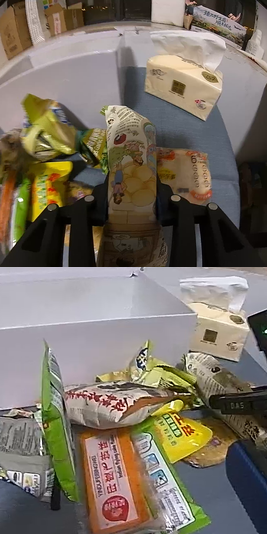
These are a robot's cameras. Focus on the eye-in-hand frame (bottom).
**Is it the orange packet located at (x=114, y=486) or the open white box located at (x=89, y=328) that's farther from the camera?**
the open white box

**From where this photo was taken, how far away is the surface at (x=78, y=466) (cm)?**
approximately 31.7 cm

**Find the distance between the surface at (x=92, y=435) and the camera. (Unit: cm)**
approximately 33.5 cm

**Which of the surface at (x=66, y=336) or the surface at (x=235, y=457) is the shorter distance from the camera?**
the surface at (x=235, y=457)

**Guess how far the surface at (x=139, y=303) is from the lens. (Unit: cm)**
approximately 55.0 cm

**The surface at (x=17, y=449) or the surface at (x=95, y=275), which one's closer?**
the surface at (x=17, y=449)

